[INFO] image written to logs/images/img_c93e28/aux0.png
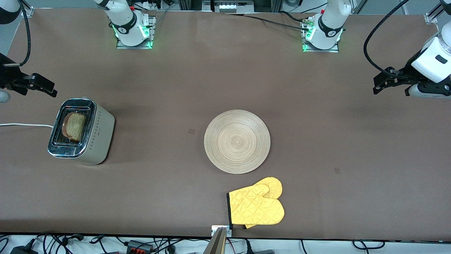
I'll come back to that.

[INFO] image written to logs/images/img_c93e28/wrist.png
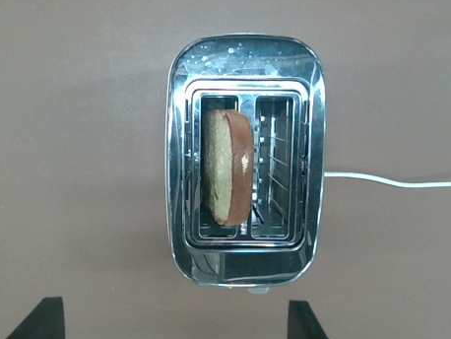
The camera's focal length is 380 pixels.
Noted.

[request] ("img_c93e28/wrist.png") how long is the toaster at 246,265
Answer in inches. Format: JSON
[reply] {"value_in": 9.6}
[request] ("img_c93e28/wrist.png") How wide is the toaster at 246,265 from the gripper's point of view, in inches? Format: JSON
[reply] {"value_in": 6.0}
